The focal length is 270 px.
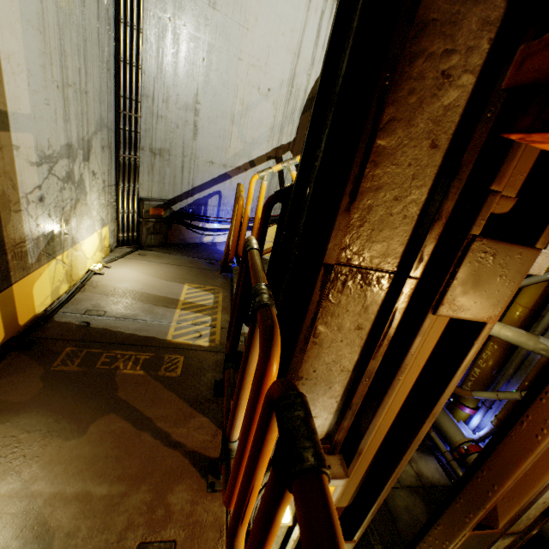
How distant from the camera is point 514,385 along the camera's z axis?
934 centimetres

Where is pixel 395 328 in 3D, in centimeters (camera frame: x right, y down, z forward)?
(70, 32, 159)

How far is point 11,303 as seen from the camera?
234cm

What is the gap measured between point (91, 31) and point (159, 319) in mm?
3186

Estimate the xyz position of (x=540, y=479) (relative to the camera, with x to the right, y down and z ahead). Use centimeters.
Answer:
(260, 201, 268)

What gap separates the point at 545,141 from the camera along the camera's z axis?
0.75m

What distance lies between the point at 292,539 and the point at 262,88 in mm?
6464

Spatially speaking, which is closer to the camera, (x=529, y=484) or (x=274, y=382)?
(x=274, y=382)

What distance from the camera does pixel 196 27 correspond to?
4039 millimetres

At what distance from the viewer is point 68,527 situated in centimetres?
140

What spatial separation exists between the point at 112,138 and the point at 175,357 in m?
3.24

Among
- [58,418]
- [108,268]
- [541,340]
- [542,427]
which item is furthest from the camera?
[541,340]

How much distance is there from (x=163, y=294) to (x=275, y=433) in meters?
3.00

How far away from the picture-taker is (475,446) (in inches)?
351

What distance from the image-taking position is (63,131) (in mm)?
2715

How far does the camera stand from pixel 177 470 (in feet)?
5.71

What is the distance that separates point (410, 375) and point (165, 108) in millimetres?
4773

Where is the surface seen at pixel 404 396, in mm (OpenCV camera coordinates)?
(988, 930, 2088)

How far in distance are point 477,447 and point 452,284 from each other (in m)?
10.8

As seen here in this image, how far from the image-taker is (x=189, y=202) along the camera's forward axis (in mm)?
5129

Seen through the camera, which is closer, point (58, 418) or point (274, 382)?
point (274, 382)

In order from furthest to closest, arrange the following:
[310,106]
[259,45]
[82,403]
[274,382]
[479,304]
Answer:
[310,106], [259,45], [82,403], [479,304], [274,382]
